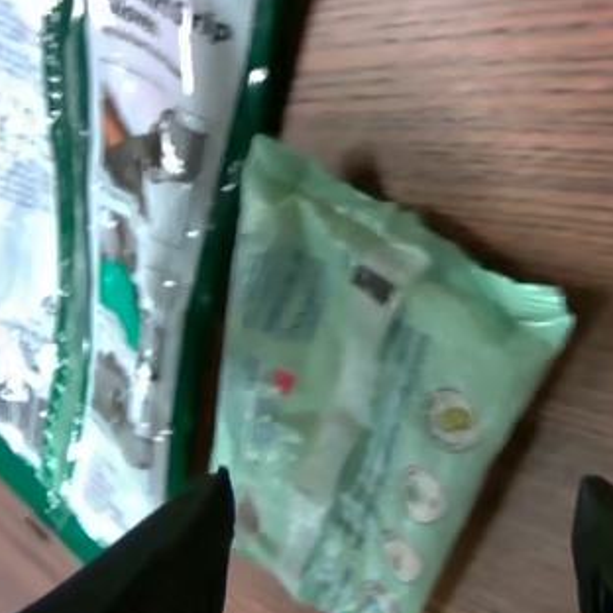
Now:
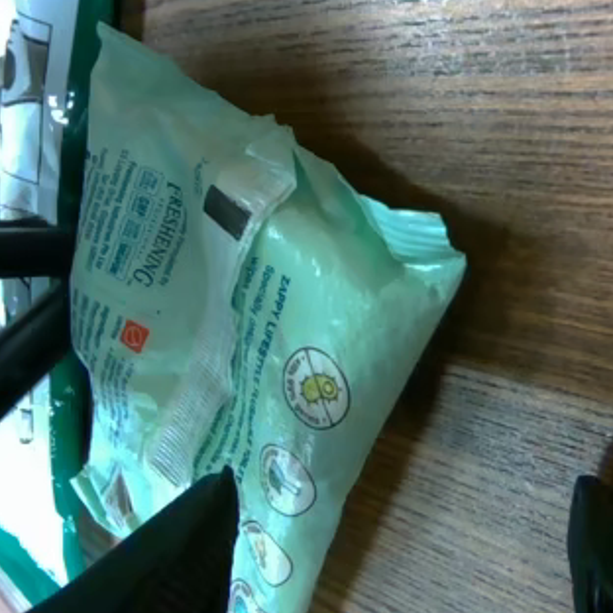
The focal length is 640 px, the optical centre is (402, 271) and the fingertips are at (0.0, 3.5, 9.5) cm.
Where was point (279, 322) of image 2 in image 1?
[419, 369]
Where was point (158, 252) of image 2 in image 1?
[304, 314]
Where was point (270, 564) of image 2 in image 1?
[404, 566]
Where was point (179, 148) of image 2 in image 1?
[324, 232]
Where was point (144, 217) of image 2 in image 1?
[293, 286]
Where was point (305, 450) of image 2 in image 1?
[440, 470]
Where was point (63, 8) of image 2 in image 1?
[221, 107]
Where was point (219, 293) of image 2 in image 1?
[362, 347]
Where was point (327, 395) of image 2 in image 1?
[460, 426]
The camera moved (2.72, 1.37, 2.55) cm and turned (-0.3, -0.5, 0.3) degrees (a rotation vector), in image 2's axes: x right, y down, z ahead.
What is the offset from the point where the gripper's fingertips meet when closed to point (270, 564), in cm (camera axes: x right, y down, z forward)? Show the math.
Match in image 1: (404, 566)
Lens distortion: small
With the camera's turn undone = (404, 566) rotated by (0.3, 0.5, -0.3) degrees = (411, 562)
Shift in x = 411 - 270 = 141 px
Pixels from centre = 411 - 402 = 9 px
Depth = (focal length * move right - pixels from centre * move ahead) / shift = (640 * 2.72 - 9 * 2.55) / 141 = (1740.8 - 22.95) / 141 = 1717.85 / 141 = 12.2 cm
Right of the camera = (x - centre x) * depth / focal length = (270 - 402) * 12.2 / 640 = -2.5 cm
Down from the camera = (y - centre y) * depth / focal length = (564 - 271) * 12.2 / 640 = 5.6 cm
From the fingertips = (right, down, depth) - fingertips = (-2.5, 5.6, 12.2) - (0.0, 3.5, 9.5) = (-2.5, 2.1, 2.7) cm
If I closed now, would that point be between the fingertips? no
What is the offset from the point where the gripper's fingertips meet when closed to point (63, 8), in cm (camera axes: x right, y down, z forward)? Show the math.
Match in image 1: (221, 107)
Lens distortion: small
With the camera's turn undone = (221, 107) rotated by (0.3, 0.5, -0.3) degrees = (226, 105)
Shift in x = 226 - 63 = 163 px
Pixels from centre = 226 - 402 = -176 px
Depth = (focal length * move right - pixels from centre * move ahead) / shift = (640 * 2.72 - (-176) * 2.55) / 163 = (1740.8 - (-448.8)) / 163 = 2189.6 / 163 = 13.4 cm
Right of the camera = (x - centre x) * depth / focal length = (63 - 402) * 13.4 / 640 = -7.1 cm
Down from the camera = (y - centre y) * depth / focal length = (8 - 271) * 13.4 / 640 = -5.5 cm
From the fingertips = (right, down, depth) - fingertips = (-7.1, -5.5, 13.4) - (0.0, 3.5, 9.5) = (-7.1, -9.0, 3.9) cm
If I closed now, would that point be between the fingertips? no
